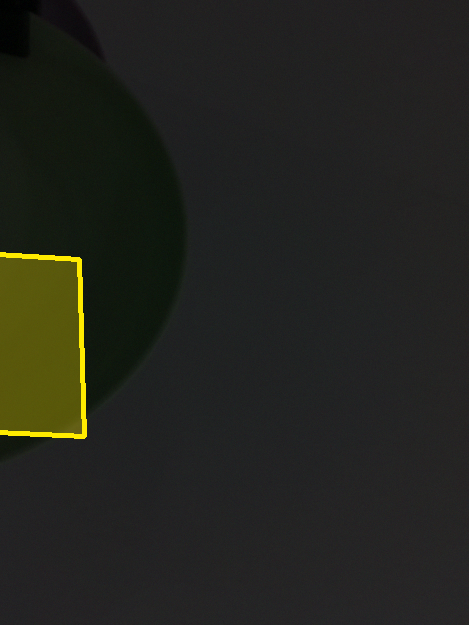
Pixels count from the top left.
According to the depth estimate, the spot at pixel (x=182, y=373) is 57.5 cm from the camera.
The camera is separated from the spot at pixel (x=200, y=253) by 60.1 cm.
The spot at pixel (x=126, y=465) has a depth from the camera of 54.7 cm.
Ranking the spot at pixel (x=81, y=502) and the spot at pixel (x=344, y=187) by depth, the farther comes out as the spot at pixel (x=344, y=187).
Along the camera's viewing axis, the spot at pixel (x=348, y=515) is 58.8 cm out.
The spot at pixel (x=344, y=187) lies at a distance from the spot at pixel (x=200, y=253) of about 18.4 cm.
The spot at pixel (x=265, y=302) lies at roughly 60.9 cm from the camera.
